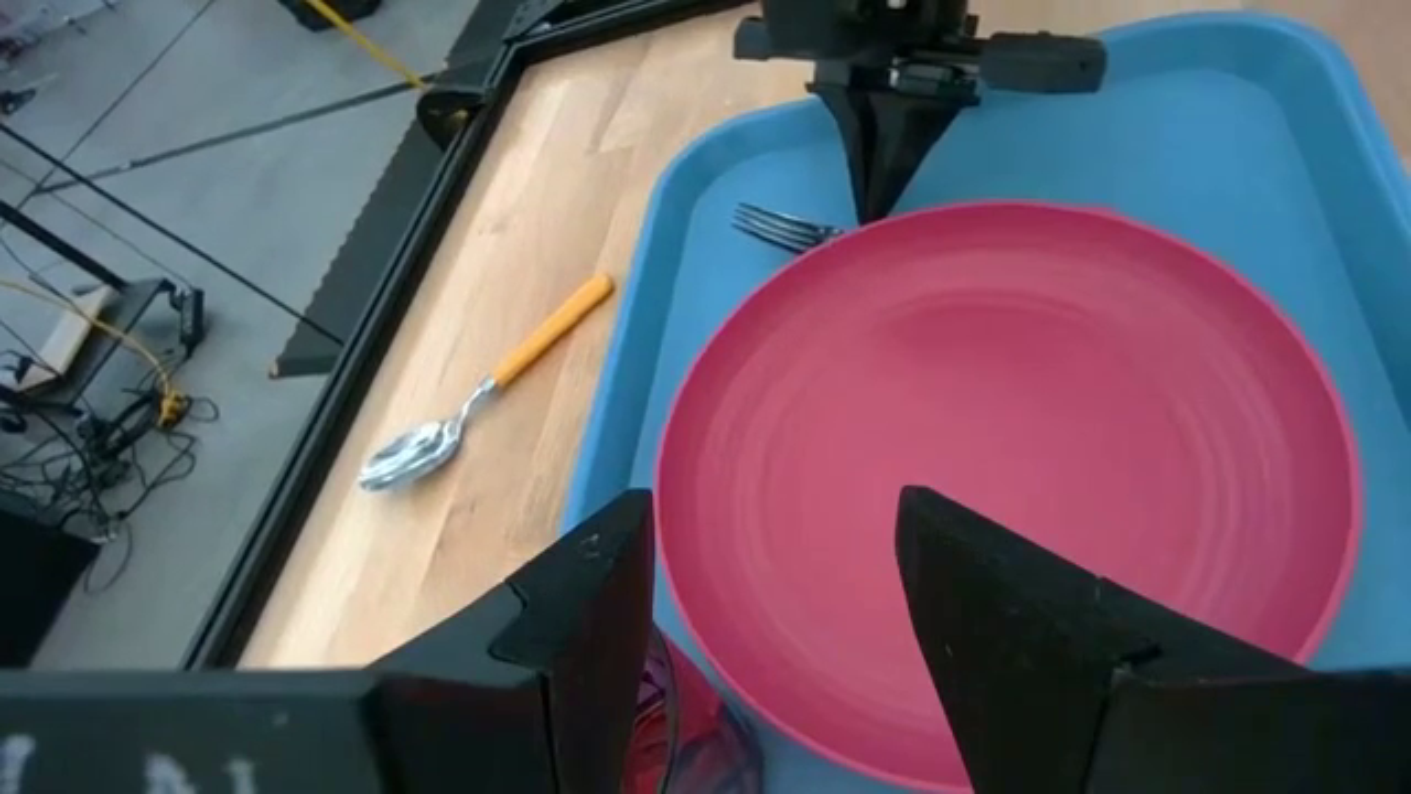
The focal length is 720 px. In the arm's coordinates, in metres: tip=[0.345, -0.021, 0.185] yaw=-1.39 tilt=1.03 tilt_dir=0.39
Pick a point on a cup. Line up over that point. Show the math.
Cup: pixel (673, 717)
Where the gripper would land: (909, 747)
Offset right in the picture ~ -0.053 m
Offset up in the picture ~ -0.003 m
Picture right, in the arm's axes = (cos(yaw), sin(yaw)) = (cos(-1.39), sin(-1.39)) = (0.180, -0.984)
Picture up, in the arm's axes = (-sin(yaw), cos(yaw)) = (0.984, 0.180)
Move = offset right * picture right + offset up * picture up = -0.053 * (0.180, -0.984) + (-0.003) * (0.984, 0.180) = (-0.012, 0.052) m
Target = tip + move = (0.345, -0.021) + (-0.012, 0.052) = (0.333, 0.031) m
Distance to move = sqrt((-0.012)**2 + 0.052**2) = 0.053 m
Lined up before moving (within 0.02 m)? 0.053 >= 0.02, so no
